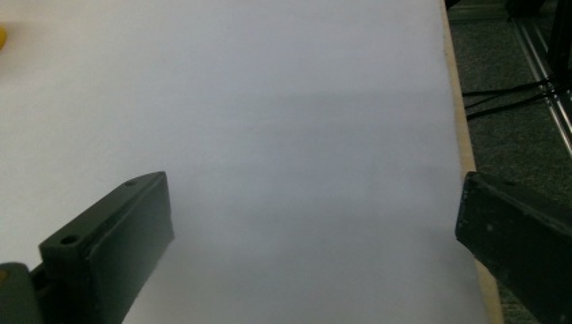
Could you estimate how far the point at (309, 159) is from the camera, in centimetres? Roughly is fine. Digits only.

14

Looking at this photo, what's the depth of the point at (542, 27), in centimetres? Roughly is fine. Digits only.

116

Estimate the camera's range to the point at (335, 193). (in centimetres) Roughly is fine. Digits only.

13

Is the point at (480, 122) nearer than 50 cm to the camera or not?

No

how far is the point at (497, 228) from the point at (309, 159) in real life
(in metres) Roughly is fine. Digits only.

0.08

